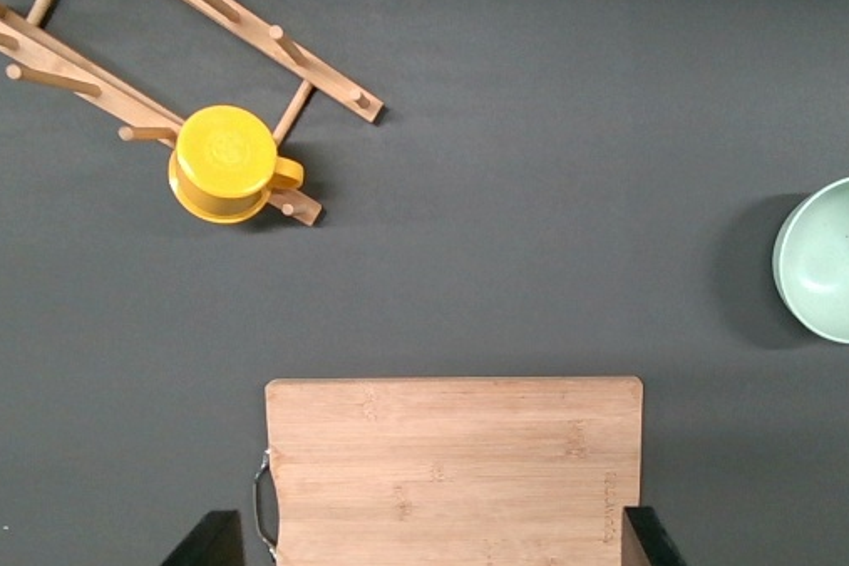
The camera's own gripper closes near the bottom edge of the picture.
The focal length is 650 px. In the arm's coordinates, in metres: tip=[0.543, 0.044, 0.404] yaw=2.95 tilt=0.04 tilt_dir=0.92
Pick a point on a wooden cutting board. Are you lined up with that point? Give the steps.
Wooden cutting board: pixel (446, 503)
Where the gripper would land: (472, 319)
Offset right in the picture: about -0.027 m
Offset up in the picture: about -0.165 m
Picture right, in the arm's axes = (cos(yaw), sin(yaw)) = (cos(2.95), sin(2.95)) = (-0.982, 0.190)
Picture up, in the arm's axes = (-sin(yaw), cos(yaw)) = (-0.190, -0.982)
Move = offset right * picture right + offset up * picture up = -0.027 * (-0.982, 0.190) + (-0.165) * (-0.190, -0.982) = (0.058, 0.157) m
New position = tip + move = (0.543, 0.044) + (0.058, 0.157) = (0.601, 0.201) m
Length of the move = sqrt(0.058^2 + 0.157^2) = 0.167 m
Lined up (within 0.02 m)? 0.167 >= 0.02, so no
